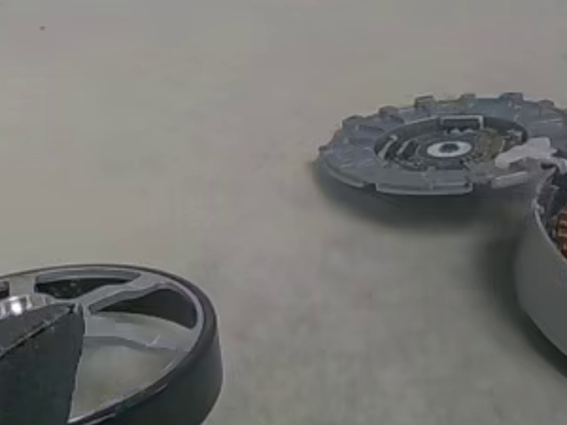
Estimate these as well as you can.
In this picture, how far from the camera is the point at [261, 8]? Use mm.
about 391 mm

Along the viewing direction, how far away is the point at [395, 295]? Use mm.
about 208 mm

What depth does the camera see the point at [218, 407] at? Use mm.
about 169 mm

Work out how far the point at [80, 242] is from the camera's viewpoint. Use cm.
about 21.9 cm

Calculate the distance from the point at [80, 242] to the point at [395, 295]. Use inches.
about 3.7 in

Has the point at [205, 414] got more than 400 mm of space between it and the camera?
no

